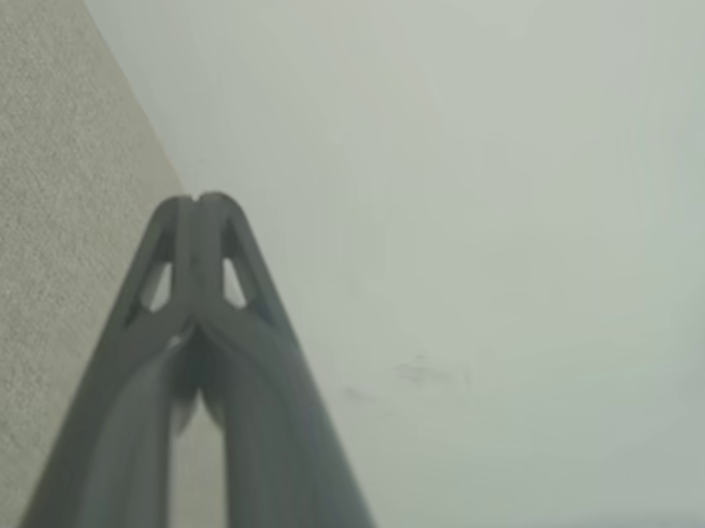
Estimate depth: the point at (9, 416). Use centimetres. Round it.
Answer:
22 cm
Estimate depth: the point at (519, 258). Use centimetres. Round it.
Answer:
81 cm
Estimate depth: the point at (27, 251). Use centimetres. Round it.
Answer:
25 cm
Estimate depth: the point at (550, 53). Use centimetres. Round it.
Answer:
65 cm
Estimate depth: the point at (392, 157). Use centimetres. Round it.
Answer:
71 cm
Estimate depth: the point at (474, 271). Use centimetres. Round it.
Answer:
82 cm
